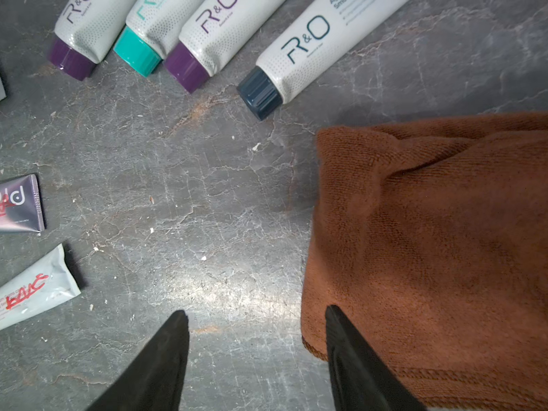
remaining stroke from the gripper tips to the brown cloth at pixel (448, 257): 4.0 cm
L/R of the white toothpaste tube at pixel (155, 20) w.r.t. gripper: left
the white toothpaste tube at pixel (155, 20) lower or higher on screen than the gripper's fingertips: higher
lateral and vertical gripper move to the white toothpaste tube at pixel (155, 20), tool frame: 7.2 cm to the left, 12.2 cm up
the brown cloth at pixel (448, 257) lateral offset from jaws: 10.7 cm to the right
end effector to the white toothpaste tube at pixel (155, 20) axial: 13.6 cm
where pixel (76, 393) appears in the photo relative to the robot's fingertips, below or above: below
